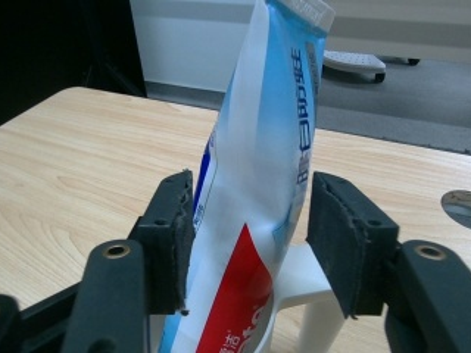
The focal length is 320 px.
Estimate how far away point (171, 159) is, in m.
0.353
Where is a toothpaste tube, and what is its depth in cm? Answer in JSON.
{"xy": [252, 183], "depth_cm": 10.4}
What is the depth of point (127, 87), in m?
1.497
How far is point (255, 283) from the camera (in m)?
0.113
